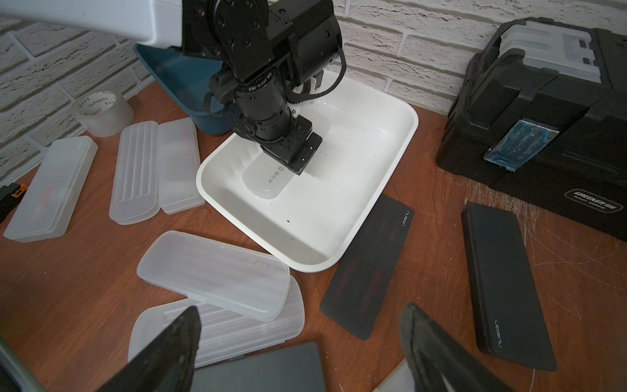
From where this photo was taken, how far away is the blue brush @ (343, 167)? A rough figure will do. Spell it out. not in view
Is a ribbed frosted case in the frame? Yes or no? yes
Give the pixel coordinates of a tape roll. (103, 112)
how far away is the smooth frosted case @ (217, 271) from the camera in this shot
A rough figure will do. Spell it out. three hundred nine millimetres
